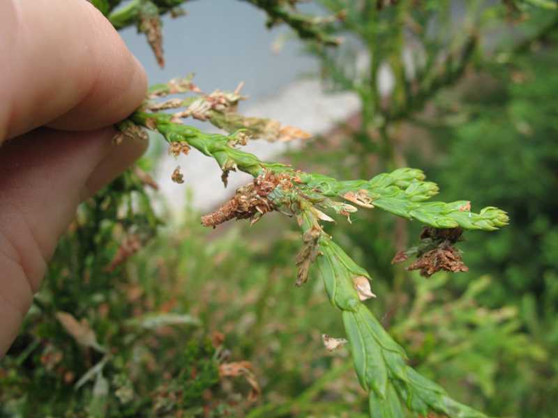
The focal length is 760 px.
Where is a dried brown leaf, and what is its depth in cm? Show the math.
Pixel: (78, 329)
Edges: (56, 312), (102, 350)
Apparent span = sqrt((102 - 56)^2 + (350 - 312)^2) = 60 px
Real span ≈ 1.2 cm
Depth = focal length * real span / apparent span = 760 * 1.2 / 60 = 15.2 cm
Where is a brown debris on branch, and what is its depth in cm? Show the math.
Pixel: (250, 200)
Edges: (204, 226), (289, 176)
Apparent span = sqrt((289 - 204)^2 + (226 - 176)^2) = 99 px
Real span ≈ 1.5 cm
Depth = focal length * real span / apparent span = 760 * 1.5 / 99 = 11.5 cm
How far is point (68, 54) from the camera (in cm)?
10.6
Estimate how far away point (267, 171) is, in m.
0.114
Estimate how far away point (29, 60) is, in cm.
10.1
